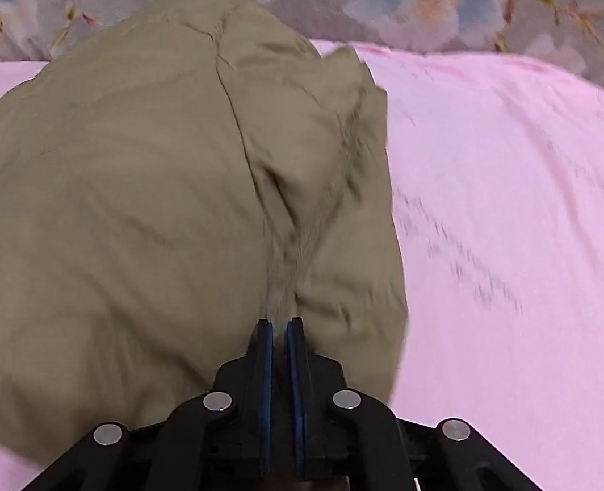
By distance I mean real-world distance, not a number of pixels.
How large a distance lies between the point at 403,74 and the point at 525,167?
0.167 m

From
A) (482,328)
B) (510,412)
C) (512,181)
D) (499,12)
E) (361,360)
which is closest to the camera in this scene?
(361,360)

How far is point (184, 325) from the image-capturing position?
0.108 metres

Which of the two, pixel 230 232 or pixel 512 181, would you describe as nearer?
pixel 230 232

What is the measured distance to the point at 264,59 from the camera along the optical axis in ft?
0.535

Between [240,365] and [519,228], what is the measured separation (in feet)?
0.671

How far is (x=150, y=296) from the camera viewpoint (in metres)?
0.103

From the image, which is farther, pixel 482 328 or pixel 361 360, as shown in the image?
pixel 482 328

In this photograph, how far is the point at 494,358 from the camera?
14.9 cm

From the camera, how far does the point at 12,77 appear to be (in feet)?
1.086

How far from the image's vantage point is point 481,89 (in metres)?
0.342

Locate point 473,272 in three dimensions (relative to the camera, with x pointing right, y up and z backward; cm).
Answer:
(9.8, -1.5, -18.3)

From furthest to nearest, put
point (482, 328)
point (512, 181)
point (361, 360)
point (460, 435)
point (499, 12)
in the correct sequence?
1. point (499, 12)
2. point (512, 181)
3. point (482, 328)
4. point (361, 360)
5. point (460, 435)

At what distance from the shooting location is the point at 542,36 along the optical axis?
1.050ft

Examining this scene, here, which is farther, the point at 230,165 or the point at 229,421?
the point at 230,165

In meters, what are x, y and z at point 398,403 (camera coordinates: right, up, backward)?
(0.042, -0.067, -0.135)

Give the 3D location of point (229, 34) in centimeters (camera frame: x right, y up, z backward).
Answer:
(-3.8, 11.6, -16.7)

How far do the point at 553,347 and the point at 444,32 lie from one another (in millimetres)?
384

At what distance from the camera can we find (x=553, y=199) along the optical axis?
0.744ft

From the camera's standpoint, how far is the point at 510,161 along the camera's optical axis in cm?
25.4

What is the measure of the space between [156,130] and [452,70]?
371 mm

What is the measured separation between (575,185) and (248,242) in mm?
294
